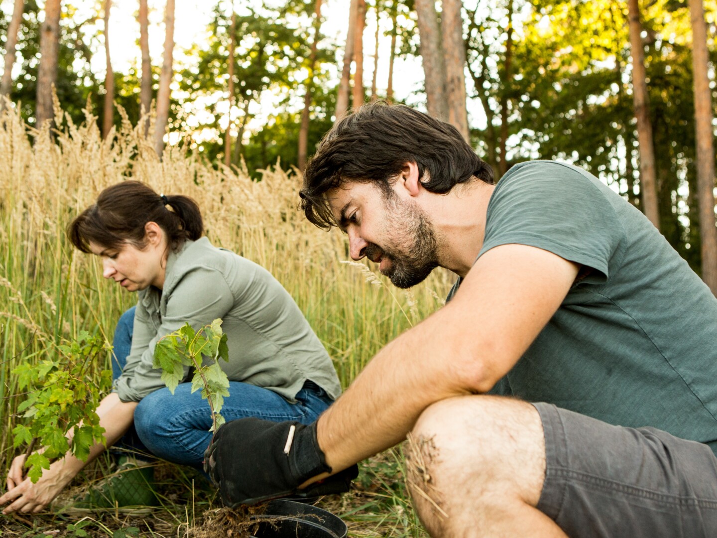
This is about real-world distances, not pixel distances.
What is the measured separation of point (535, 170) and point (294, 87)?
57.9ft

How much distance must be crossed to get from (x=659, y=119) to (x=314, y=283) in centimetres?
1044

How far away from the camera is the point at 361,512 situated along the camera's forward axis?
248 cm

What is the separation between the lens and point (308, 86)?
604 inches

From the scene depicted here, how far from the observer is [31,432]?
70.6 inches

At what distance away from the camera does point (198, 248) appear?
2.43 metres

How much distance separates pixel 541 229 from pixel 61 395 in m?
1.30

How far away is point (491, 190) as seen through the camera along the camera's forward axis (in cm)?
170

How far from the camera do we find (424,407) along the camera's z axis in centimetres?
119

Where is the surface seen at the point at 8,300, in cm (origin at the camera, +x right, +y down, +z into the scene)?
(-142, 13, 279)

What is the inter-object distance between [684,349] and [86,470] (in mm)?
2100

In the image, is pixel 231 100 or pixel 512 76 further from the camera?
pixel 231 100

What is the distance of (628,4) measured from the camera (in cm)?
785

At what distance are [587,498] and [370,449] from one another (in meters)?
0.37

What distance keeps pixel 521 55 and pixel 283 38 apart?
6.08 m

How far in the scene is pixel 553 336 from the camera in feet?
4.48

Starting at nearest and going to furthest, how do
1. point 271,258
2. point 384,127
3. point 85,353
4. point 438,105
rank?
point 384,127
point 85,353
point 271,258
point 438,105

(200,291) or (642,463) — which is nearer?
(642,463)

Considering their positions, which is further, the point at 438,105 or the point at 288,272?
the point at 438,105

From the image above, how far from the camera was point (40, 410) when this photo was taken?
5.85 feet

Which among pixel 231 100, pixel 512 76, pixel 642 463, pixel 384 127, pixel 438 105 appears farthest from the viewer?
pixel 231 100

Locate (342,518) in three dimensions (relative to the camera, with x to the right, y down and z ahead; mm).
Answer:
(-53, 840, 2339)

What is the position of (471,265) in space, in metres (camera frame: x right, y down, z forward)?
(0.26, -0.01, 1.61)
